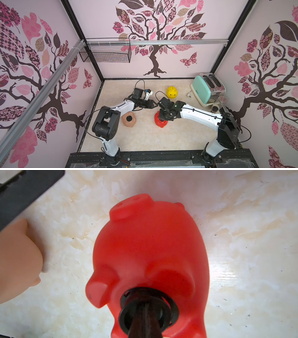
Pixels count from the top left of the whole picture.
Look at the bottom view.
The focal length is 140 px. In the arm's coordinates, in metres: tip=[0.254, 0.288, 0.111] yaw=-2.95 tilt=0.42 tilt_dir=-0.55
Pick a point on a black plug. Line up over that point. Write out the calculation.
Black plug: pixel (172, 310)
Going straight down, the gripper lands at: (168, 259)
Gap right in the picture ≈ 0.017 m
Gap up in the picture ≈ 0.003 m
Picture right, in the arm's axes = (cos(yaw), sin(yaw)) = (cos(-2.95), sin(-2.95)) = (-0.982, -0.190)
Picture up, in the arm's axes = (-sin(yaw), cos(yaw)) = (0.190, -0.982)
Move = gap right · picture right + gap up · picture up = 0.017 · (-0.982, -0.190) + 0.003 · (0.190, -0.982) = (-0.016, -0.006) m
Target = tip + move = (0.254, 0.288) + (-0.016, -0.006) = (0.238, 0.282) m
Length of the move = √((-0.016)² + (-0.006)²) = 0.017 m
Lined up already (within 0.02 m)? 0.017 < 0.02, so yes
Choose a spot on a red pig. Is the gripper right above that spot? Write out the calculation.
Red pig: pixel (151, 247)
Going straight down, the gripper lands at: (168, 259)
Gap right in the picture ≈ 0.002 m
Gap up in the picture ≈ 0.042 m
Picture right, in the arm's axes = (cos(yaw), sin(yaw)) = (cos(-2.95), sin(-2.95)) = (-0.982, -0.190)
Picture up, in the arm's axes = (-sin(yaw), cos(yaw)) = (0.190, -0.982)
Move = gap right · picture right + gap up · picture up = 0.002 · (-0.982, -0.190) + 0.042 · (0.190, -0.982) = (0.006, -0.042) m
Target = tip + move = (0.254, 0.288) + (0.006, -0.042) = (0.260, 0.246) m
Length of the move = √(0.006² + (-0.042)²) = 0.042 m
Lined up (within 0.02 m)? 0.042 ≥ 0.02, so no
